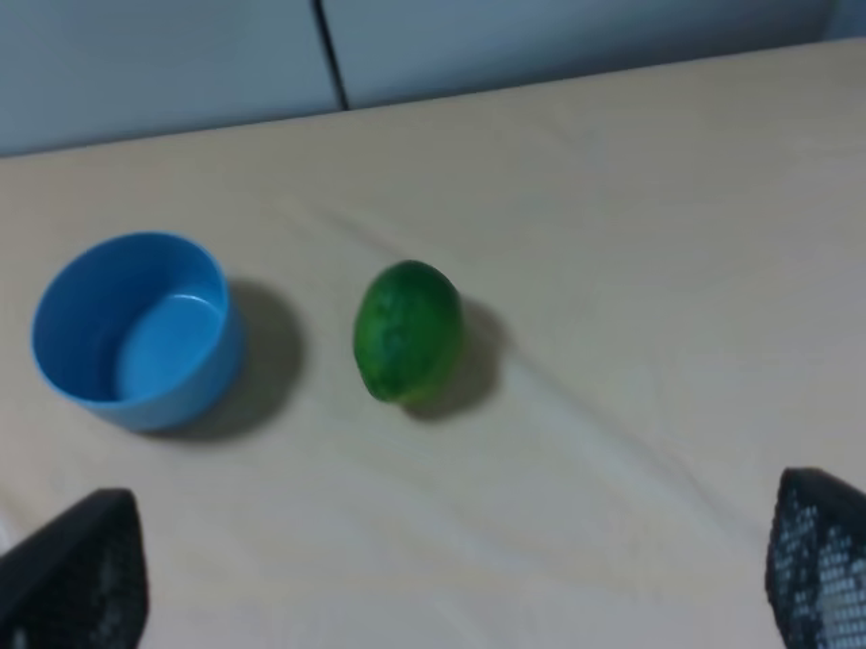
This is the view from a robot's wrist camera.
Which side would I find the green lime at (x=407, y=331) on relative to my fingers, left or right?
left
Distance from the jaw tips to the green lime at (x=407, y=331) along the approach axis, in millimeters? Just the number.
300
